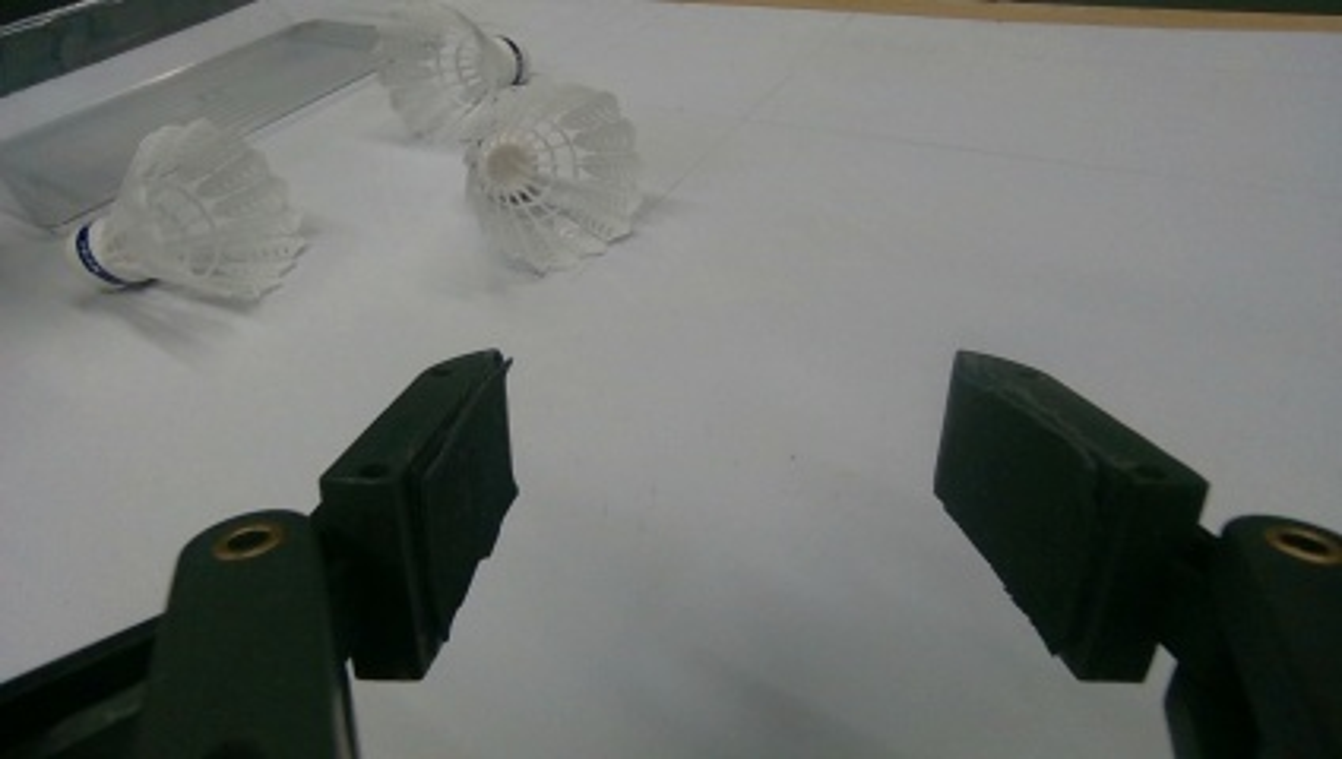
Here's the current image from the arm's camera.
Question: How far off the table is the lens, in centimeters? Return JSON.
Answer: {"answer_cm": 13.8}

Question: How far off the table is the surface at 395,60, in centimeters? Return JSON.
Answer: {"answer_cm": 3.5}

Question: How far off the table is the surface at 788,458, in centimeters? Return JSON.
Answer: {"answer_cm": 0.0}

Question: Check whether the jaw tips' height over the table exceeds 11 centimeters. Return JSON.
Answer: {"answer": false}

